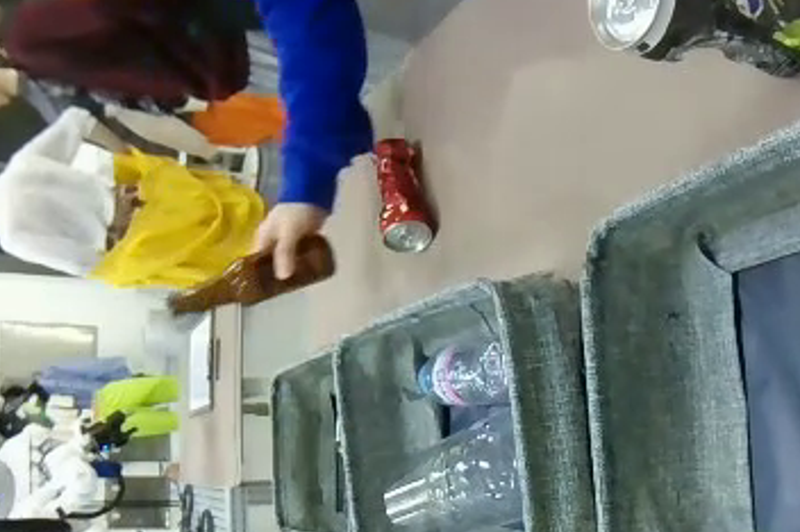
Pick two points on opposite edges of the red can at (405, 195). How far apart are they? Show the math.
True size ~ 12.6 cm
Edges: (402, 138), (409, 252)
Size in pixels = sqrt((409 - 402)**2 + (252 - 138)**2) = 114 px
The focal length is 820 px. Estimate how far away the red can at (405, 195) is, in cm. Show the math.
Depth = focal length * true size / size in pixels = 820 * 12.6 / 114 = 90.6 cm
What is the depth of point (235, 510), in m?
2.481
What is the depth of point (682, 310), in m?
0.481
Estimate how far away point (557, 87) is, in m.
0.649
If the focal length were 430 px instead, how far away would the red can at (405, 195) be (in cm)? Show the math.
Depth = focal length * true size / size in pixels = 430 * 12.6 / 114 = 47.5 cm
